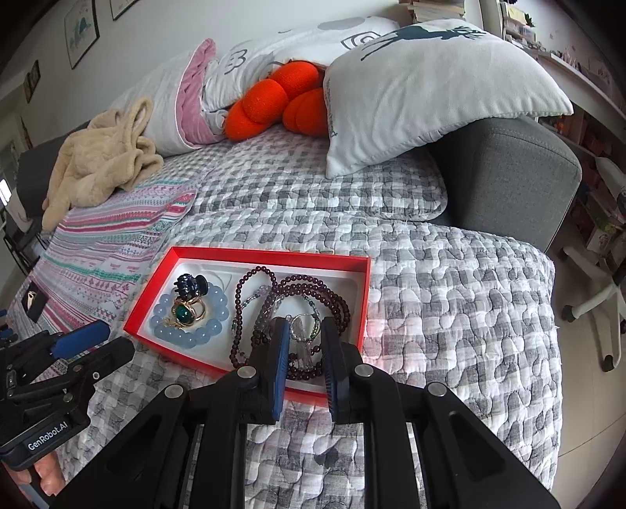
Operator: At which pixel can you see the white deer cushion, and how far away, in cm? If it isn't there, say 'absent'.
Robot: (427, 90), 21.0 centimeters
Operator: which one closer to camera, the spot at pixel (250, 186) or the spot at pixel (113, 195)?
Robot: the spot at pixel (250, 186)
Operator: distance the spot at pixel (255, 215) and the green stone at (184, 313)
Use cm. If it isn't there, say 'absent'.
Robot: approximately 18.7 centimeters
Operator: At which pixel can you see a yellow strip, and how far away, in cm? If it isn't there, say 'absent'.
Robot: absent
Operator: Can the camera see the red box right now? Answer yes or no.
Robot: yes
Operator: How long would a straight line from the spot at pixel (474, 174) to the spot at pixel (449, 197) be, in cm?
Robot: approximately 7.9 centimeters
